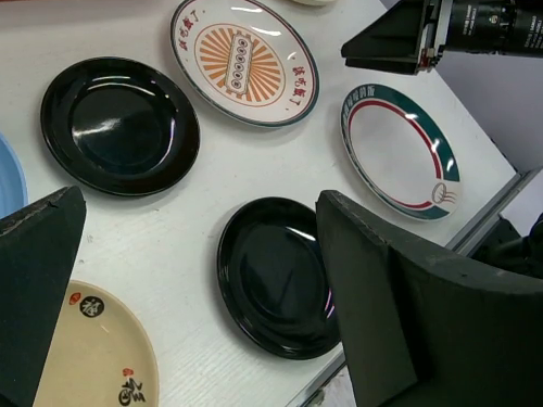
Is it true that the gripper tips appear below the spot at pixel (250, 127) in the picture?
Yes.
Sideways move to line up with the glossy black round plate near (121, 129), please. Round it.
About 8 centimeters left.
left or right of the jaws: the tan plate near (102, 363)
I'd say left.
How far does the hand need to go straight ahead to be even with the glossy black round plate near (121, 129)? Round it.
About 19 centimeters, forward only.
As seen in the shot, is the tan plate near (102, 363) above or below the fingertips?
The tan plate near (102, 363) appears below the fingertips in the shot.
